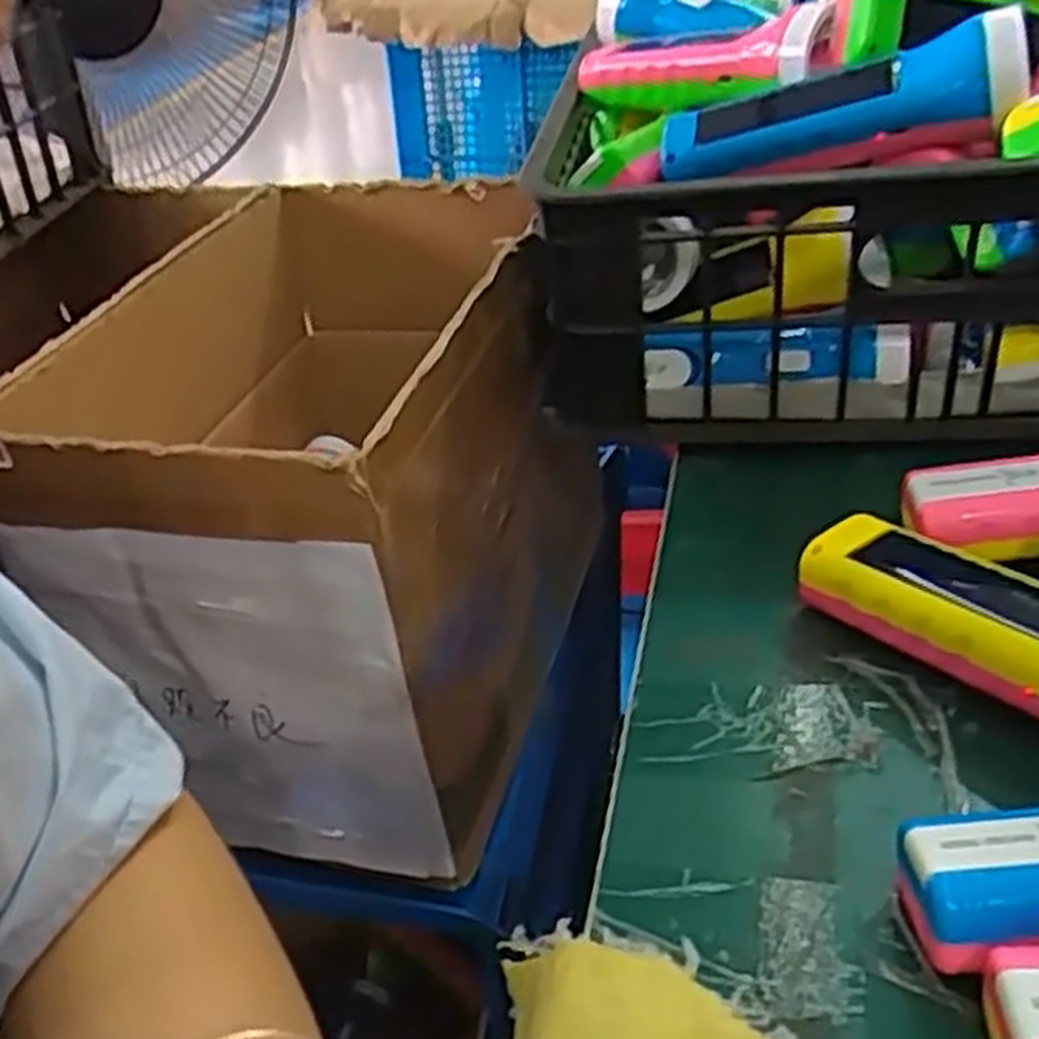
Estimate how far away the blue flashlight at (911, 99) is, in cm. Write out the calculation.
Edge pixels: (661, 179), (1029, 52)
True size ≈ 18.0 cm
Apparent size = √((1029 - 661)² + (179 - 52)²) = 389 px
Focal length ≈ 1080 px
Depth = focal length × true size / apparent size = 1080 × 18.0 / 389 = 50.0 cm
